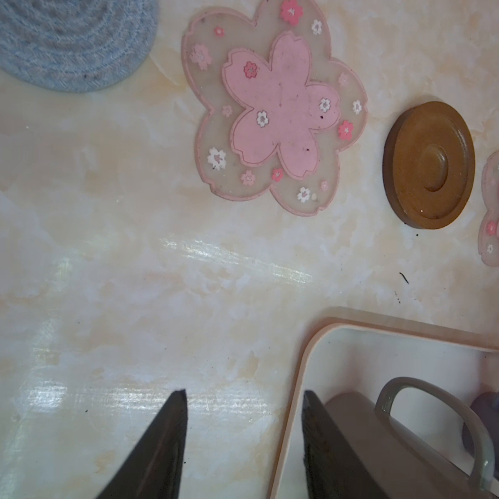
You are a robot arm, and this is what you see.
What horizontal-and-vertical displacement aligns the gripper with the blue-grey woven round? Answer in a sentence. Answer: That's 9.8 cm to the left and 11.1 cm up.
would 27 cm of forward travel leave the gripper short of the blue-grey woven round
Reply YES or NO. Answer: NO
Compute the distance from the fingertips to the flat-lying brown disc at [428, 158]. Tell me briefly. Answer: 27.1 cm in a straight line.
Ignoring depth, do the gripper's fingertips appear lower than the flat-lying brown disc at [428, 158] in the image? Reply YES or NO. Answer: YES.
